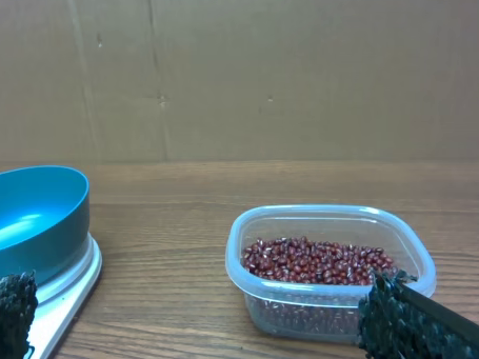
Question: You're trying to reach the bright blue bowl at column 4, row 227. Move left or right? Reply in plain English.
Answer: Left, no doubt.

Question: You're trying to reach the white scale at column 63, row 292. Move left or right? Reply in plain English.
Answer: Left, no doubt.

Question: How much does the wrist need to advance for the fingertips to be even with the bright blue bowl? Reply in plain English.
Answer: Close to 10.1 in.

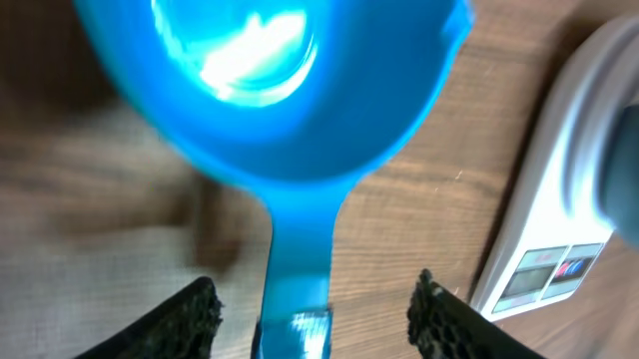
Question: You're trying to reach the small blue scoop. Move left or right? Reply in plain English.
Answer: Left, no doubt.

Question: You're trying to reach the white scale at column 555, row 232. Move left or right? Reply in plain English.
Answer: Right, no doubt.

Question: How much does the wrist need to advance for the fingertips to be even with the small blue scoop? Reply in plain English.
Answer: Close to 1.9 in.

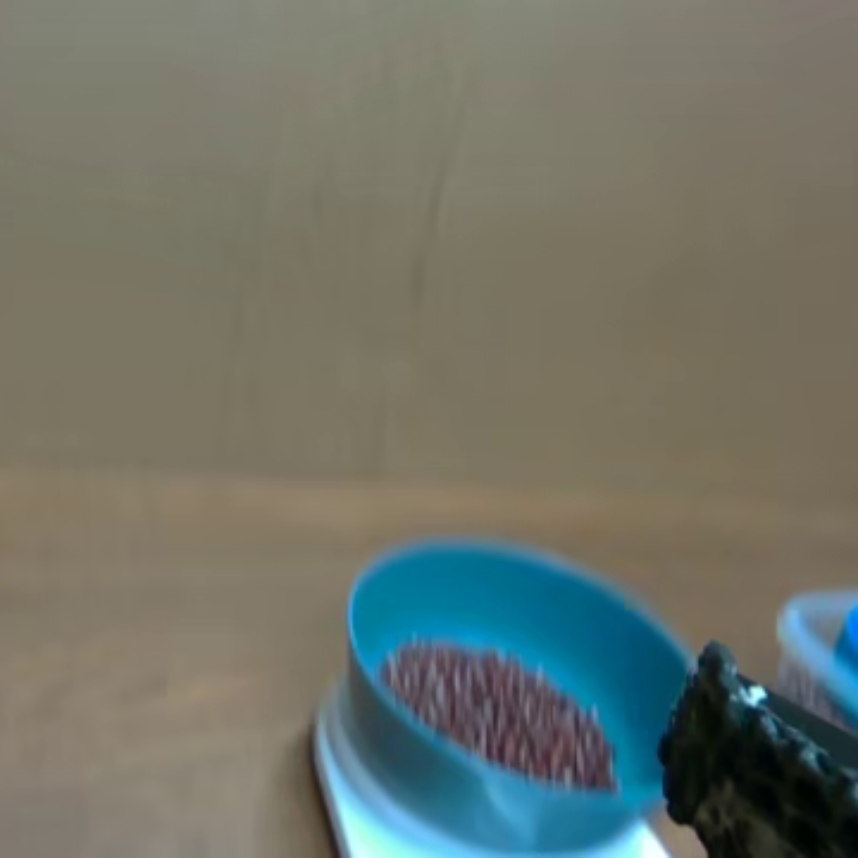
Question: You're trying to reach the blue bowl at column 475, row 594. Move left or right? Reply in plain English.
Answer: Right, no doubt.

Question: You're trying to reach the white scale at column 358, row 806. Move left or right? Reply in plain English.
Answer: Right, no doubt.

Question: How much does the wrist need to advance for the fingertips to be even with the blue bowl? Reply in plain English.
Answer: Close to 10.9 in.

